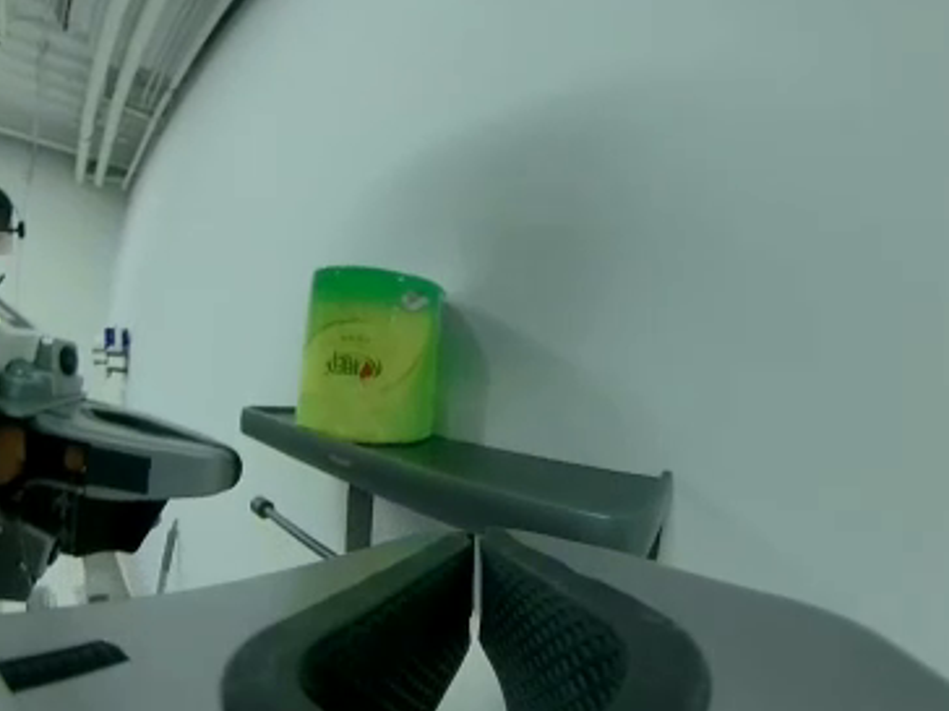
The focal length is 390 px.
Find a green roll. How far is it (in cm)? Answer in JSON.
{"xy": [371, 326], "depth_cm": 22.0}
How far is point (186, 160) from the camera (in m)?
1.046
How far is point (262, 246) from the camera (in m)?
0.511
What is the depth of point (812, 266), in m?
0.160
